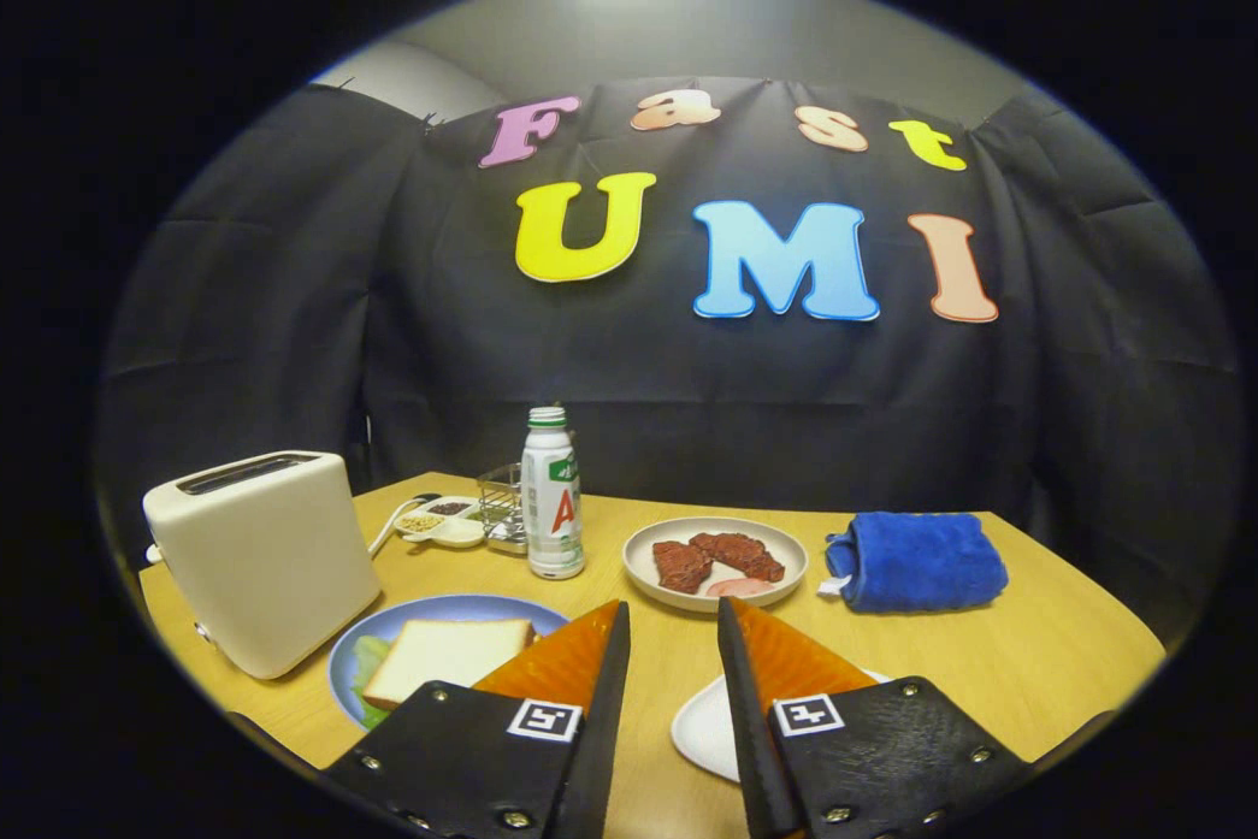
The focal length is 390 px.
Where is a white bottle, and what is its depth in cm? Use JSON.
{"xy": [547, 473], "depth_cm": 39.0}
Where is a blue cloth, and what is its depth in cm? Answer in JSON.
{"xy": [922, 557], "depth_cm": 33.2}
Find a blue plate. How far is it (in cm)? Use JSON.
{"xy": [382, 624], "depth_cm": 22.2}
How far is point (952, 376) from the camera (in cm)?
64.1
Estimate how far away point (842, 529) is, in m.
0.567
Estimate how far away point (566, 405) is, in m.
0.783
